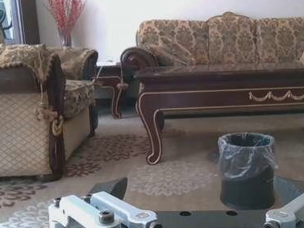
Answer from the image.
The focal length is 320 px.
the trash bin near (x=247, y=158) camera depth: 1.18 meters
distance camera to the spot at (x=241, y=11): 3.59 meters
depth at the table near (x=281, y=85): 1.68 meters
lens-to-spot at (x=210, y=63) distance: 3.25 meters
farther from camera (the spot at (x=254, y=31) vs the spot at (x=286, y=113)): The spot at (x=254, y=31)
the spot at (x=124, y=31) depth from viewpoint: 3.70 meters
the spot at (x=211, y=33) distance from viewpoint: 3.39 meters
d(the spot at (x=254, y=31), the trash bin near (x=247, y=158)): 2.55 meters
